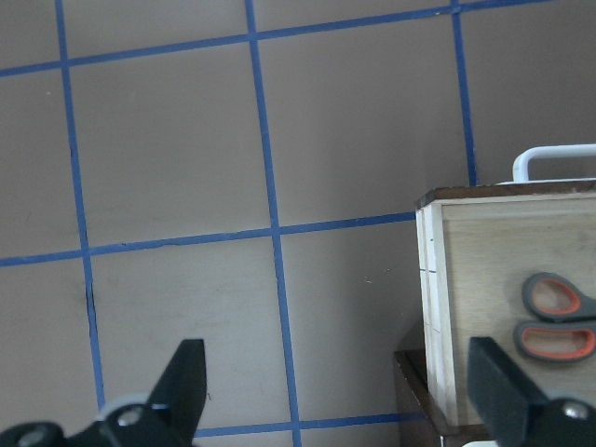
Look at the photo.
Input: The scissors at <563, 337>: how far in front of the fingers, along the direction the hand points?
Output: 21.0 centimeters.
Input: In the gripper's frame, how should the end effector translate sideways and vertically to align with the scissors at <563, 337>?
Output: 21.8 centimeters to the right / 6.4 centimeters down.
